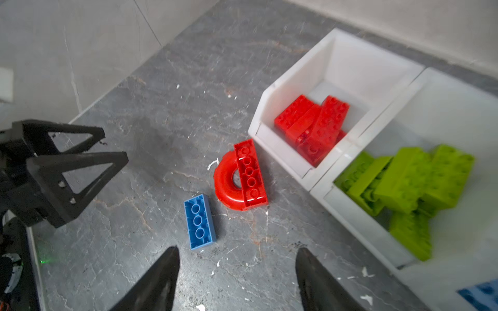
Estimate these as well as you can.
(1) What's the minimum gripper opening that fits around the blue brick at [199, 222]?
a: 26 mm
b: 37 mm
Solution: b
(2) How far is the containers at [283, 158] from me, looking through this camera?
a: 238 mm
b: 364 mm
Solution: a
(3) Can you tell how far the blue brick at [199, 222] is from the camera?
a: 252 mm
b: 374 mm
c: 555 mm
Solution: a
